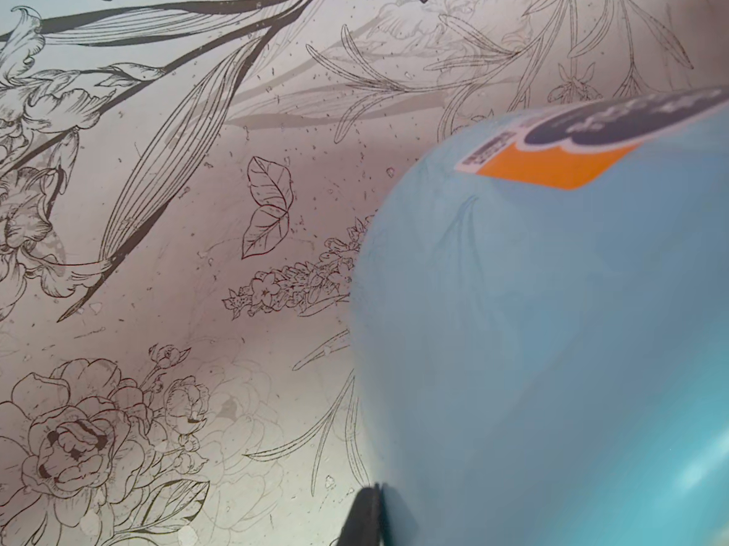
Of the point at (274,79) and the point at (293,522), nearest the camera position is the point at (293,522).
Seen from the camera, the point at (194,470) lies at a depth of 263 millimeters.
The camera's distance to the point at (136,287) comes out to 282 millimeters.
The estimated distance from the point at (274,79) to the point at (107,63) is 113 millimeters.
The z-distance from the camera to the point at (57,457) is 269 millimeters.
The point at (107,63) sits 307 millimeters from the camera.
